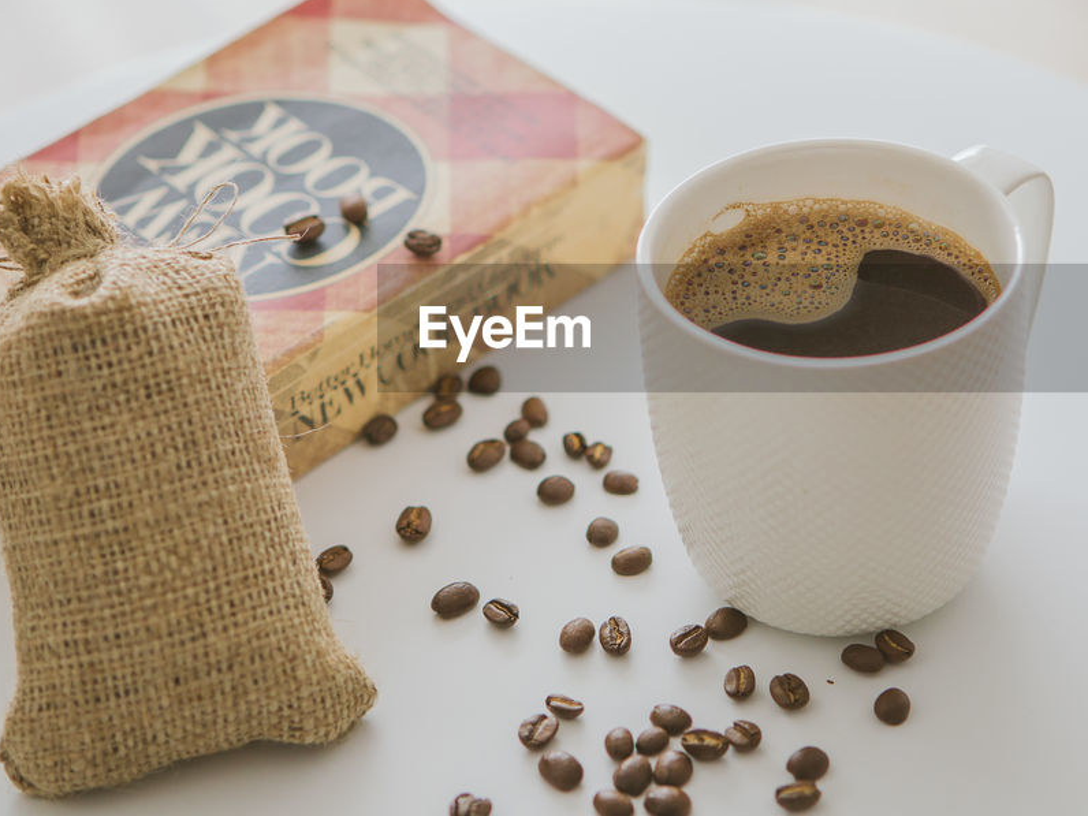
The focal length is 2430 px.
distance camera the surface at 298,595
Answer in inches. Answer in a sentence. Answer: The distance from the camera to the surface at 298,595 comes out to 20.0 inches.
depth from camera for the vintage book
Answer in inches. Answer in a sentence. Answer: The camera sees the vintage book at a depth of 24.8 inches.
What's the distance from my viewpoint to the jute drawstring sack at 140,509? Answer in inches. Answer in a sentence. Answer: The jute drawstring sack at 140,509 is at a depth of 19.5 inches.
Along the viewing direction, how far away is the white ceramic mug? Answer in inches. Answer in a sentence. Answer: Looking through the camera, the white ceramic mug is about 19.5 inches away.
If I'm looking through this camera, how far away is the surface at 406,418? Answer in inches. Answer in a sentence. Answer: The distance from the camera to the surface at 406,418 is 23.9 inches.
How far away from the viewer does the surface at 208,726 sit? Answer in inches. Tell me briefly. Answer: The surface at 208,726 is at a depth of 19.8 inches.
Roughly how far is the vintage book at 304,160 from the jute drawstring sack at 140,509 in the actual scene? Answer in inches. Answer in a sentence. Answer: A straight line from the vintage book at 304,160 to the jute drawstring sack at 140,509 would be 6.2 inches long.
